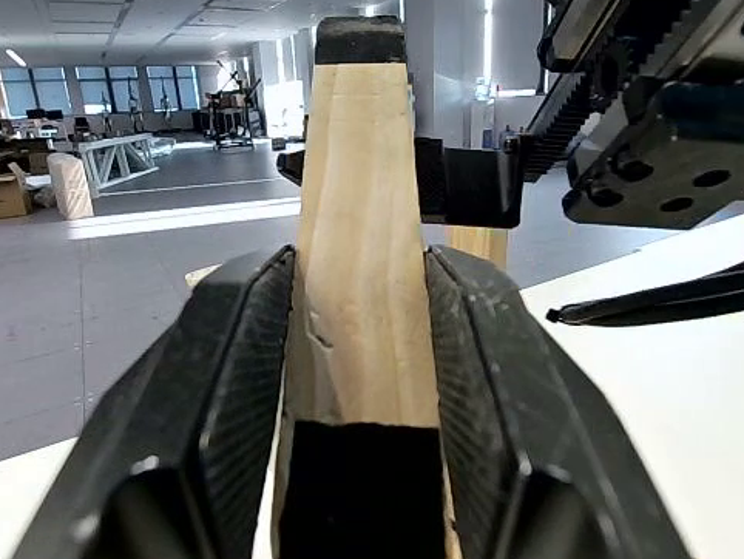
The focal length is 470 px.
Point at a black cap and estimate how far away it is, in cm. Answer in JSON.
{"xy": [360, 44], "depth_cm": 12.6}
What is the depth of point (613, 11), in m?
0.114
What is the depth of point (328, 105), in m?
0.118
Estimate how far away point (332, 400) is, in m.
0.086
